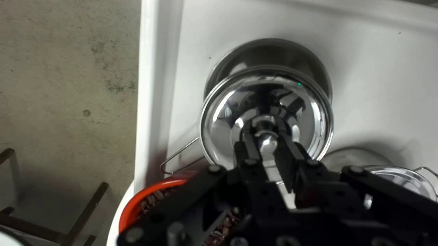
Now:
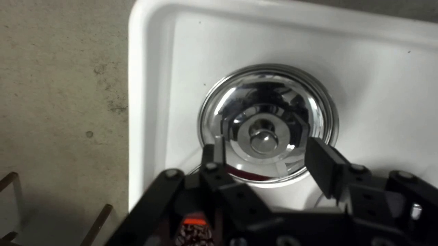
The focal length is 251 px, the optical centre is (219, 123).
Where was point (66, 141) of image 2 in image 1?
[63, 119]
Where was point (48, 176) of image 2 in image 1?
[44, 154]
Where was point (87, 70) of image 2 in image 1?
[85, 48]
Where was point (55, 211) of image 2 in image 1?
[52, 188]
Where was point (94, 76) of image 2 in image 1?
[91, 54]
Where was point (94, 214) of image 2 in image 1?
[90, 192]
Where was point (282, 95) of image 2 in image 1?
moved
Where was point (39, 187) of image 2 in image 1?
[36, 164]
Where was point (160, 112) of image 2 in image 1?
[167, 82]
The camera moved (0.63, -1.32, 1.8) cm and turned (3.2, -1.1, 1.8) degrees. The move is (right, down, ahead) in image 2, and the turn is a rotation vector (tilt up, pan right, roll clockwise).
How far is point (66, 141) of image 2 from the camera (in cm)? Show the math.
Match in image 1: (63, 119)
Lens distortion: small
Without the rotation = (63, 119) rotated by (-3.2, 1.1, -1.8) degrees = (70, 138)
Disparity in x = 70 - 66 = 4 px, too small to triangulate
Depth ≈ 114.8 cm
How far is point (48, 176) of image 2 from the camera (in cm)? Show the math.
Match in image 1: (44, 154)
Lens distortion: small
Without the rotation = (44, 154) rotated by (-3.2, 1.1, -1.8) degrees = (51, 173)
Disparity in x = 51 - 48 = 3 px, too small to triangulate
Depth ≈ 124.9 cm
